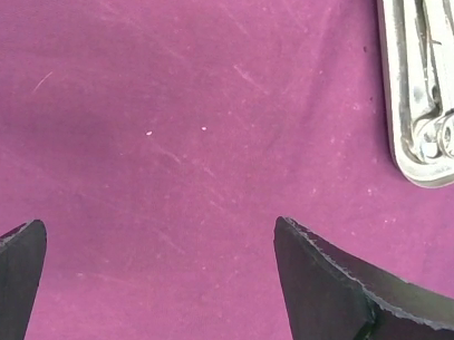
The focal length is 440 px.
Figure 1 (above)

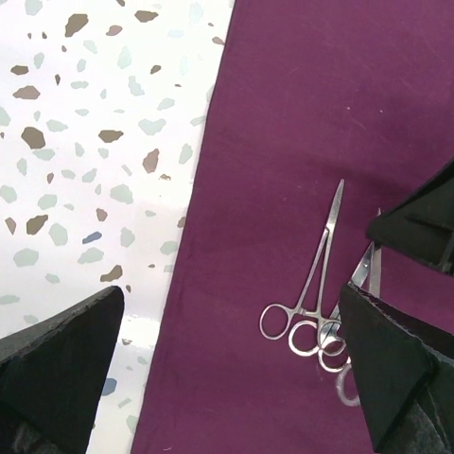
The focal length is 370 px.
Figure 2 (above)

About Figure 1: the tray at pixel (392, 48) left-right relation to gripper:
right
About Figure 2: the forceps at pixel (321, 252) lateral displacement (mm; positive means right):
+65
